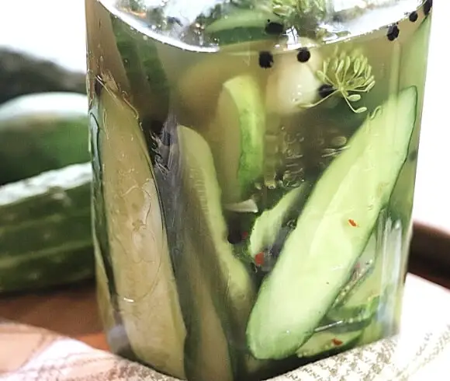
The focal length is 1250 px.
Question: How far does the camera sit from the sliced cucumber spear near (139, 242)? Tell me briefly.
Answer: 384 mm or so.

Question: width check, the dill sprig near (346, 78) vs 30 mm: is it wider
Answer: No

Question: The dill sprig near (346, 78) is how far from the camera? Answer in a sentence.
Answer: That's 355 mm.

